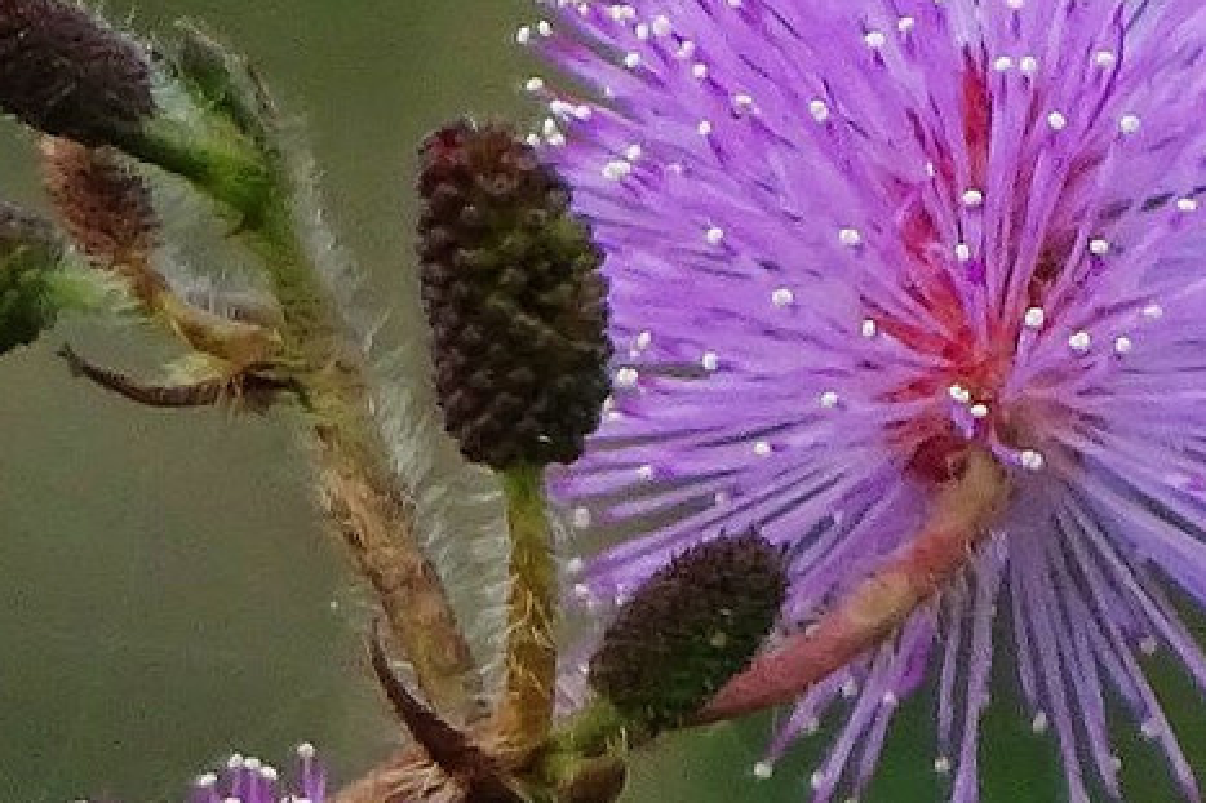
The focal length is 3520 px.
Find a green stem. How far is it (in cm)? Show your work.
Location: (355, 455)
Endpoints: (272, 161), (458, 713)
Span in pixels = sqrt((458 - 272)^2 + (713 - 161)^2) = 582 px
Physical span ≈ 1.0 cm
Depth = focal length * physical span / span in pixels = 3520 * 1.0 / 582 = 6.0 cm
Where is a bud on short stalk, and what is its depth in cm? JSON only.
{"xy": [89, 83], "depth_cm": 5.9}
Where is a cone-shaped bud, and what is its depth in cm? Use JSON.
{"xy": [510, 300], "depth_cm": 5.4}
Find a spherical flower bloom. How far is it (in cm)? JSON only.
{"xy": [1031, 236], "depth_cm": 6.5}
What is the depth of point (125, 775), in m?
0.068
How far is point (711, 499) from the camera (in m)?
0.066
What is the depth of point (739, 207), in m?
0.066
